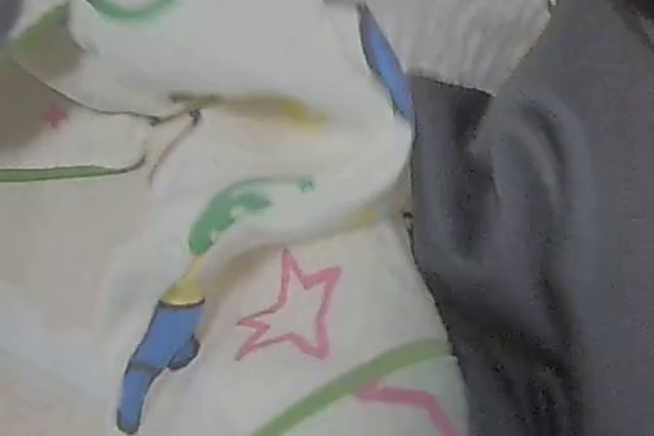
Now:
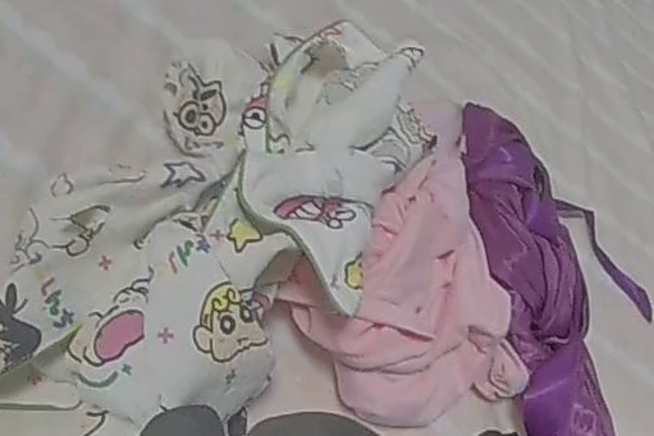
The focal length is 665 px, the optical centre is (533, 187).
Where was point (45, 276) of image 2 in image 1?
out of view
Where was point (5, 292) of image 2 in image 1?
out of view
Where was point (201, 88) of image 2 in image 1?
out of view
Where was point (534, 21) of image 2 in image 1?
out of view
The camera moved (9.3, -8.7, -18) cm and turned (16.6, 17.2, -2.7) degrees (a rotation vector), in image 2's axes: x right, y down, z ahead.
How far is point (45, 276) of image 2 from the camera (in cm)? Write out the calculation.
Match in image 1: out of view, so can't triangulate
Estimated depth ≈ 27.3 cm
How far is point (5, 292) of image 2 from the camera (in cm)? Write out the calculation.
Match in image 1: out of view, so can't triangulate
Estimated depth ≈ 26.2 cm
